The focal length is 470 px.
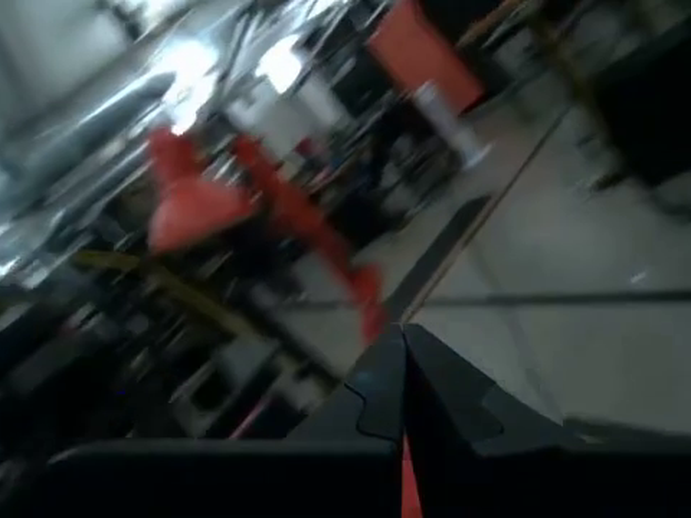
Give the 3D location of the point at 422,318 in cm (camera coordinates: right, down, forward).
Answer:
(46.2, 35.6, 278.1)

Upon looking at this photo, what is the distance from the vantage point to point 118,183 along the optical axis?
398.8 centimetres

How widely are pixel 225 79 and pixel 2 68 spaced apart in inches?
66.99

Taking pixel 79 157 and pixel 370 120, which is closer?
pixel 79 157

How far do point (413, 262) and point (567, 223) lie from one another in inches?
51.93

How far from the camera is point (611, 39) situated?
2.363m

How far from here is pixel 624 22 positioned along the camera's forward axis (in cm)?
231.8

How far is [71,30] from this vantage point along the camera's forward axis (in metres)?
3.326

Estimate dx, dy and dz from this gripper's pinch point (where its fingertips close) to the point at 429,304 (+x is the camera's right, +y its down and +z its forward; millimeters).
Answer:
(502, 258, 2732)

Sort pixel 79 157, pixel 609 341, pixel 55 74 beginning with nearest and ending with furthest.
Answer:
1. pixel 609 341
2. pixel 55 74
3. pixel 79 157

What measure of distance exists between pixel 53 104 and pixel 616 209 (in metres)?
3.974

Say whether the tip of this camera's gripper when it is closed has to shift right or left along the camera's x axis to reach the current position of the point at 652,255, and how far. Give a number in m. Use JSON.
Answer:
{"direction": "right", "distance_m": 1.183}

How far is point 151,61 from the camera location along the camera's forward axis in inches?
157.91

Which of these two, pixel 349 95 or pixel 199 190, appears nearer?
pixel 199 190

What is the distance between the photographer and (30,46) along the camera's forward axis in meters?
3.156

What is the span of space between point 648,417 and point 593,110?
1.354m

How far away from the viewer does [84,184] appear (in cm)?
390.3

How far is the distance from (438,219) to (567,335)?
217.9 centimetres

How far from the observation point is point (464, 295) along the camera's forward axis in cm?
263.6

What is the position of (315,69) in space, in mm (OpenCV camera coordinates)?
(-284, -1860, 4617)

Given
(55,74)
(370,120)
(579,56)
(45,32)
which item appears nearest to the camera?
(579,56)

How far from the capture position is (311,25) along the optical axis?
14.755 feet

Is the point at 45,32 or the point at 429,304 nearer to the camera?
the point at 429,304

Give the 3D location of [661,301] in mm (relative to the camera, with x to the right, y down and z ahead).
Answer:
(1095, 147, 1573)

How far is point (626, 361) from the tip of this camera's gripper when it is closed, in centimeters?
168.1

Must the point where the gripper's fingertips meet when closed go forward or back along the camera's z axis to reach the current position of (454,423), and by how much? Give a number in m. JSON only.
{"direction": "back", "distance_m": 0.043}

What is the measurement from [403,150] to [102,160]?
2.671 meters
